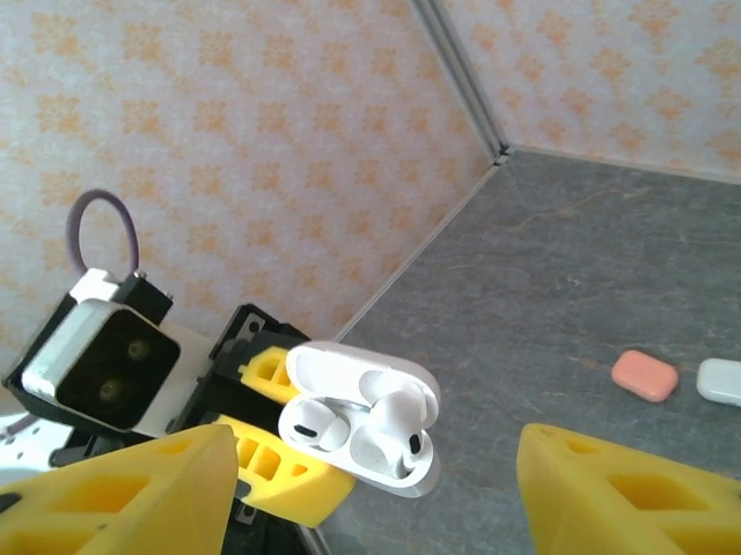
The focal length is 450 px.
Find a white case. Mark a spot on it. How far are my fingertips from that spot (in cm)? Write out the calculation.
Where the fingertips would meet: at (376, 443), depth ~ 9.3 cm
White case: at (720, 379), depth ~ 43.9 cm
Ahead = object depth - fingertip depth = 43.9 - 9.3 = 34.6 cm
Right of the fingertips ~ 33.8 cm
Down from the fingertips ~ 6.9 cm
Total distance = sqrt(ahead**2 + right**2 + down**2) = sqrt(34.6**2 + 33.8**2 + 6.9**2) = 48.9 cm
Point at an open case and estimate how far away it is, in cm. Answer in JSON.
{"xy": [382, 468], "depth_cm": 15.0}
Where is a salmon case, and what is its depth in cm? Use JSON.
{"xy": [644, 375], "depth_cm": 48.2}
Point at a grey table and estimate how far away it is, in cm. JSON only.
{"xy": [556, 266], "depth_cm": 66.0}
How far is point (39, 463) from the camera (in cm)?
30.5
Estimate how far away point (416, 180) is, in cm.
89.9
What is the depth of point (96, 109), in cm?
59.7
